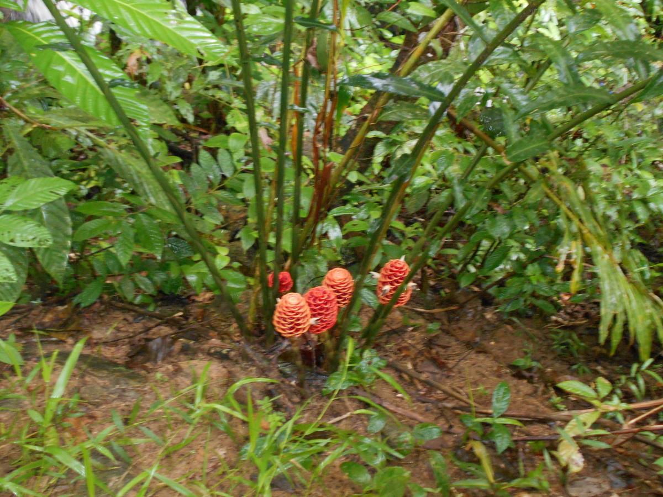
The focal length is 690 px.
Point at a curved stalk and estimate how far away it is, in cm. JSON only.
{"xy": [373, 118], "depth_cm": 125.4}
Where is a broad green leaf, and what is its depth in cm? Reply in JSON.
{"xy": [77, 73], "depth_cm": 119.7}
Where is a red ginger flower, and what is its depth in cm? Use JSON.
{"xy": [321, 308], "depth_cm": 133.6}
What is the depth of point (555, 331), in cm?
182.6
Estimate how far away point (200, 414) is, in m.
1.334
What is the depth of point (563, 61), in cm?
111.0
